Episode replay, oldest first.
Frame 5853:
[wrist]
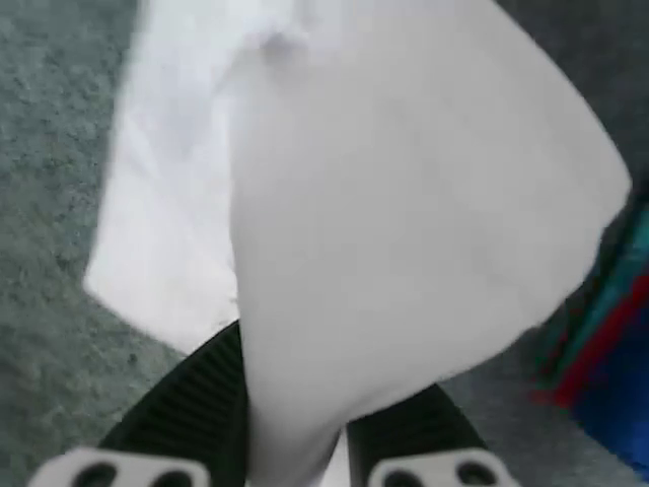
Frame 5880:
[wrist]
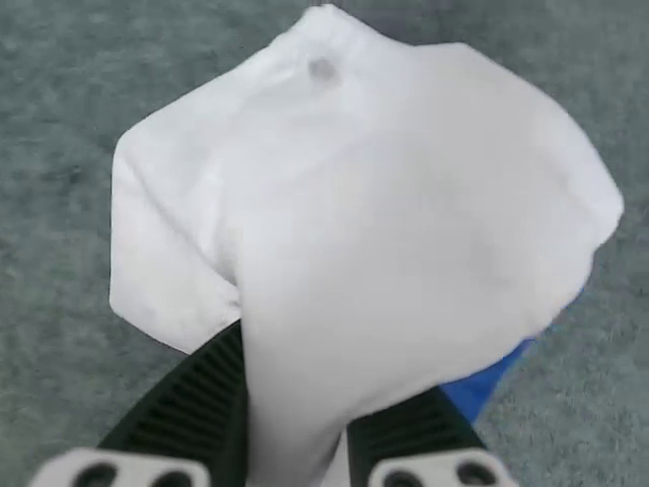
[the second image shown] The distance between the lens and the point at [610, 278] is 34 cm.
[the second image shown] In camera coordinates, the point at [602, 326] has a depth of 34 cm.
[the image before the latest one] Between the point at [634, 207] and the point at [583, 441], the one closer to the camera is the point at [634, 207].
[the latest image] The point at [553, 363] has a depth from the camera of 33 cm.
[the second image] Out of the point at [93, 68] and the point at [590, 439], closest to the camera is the point at [93, 68].
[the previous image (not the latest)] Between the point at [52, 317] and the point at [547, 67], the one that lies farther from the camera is the point at [52, 317].
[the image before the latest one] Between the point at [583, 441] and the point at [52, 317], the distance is 26 cm.
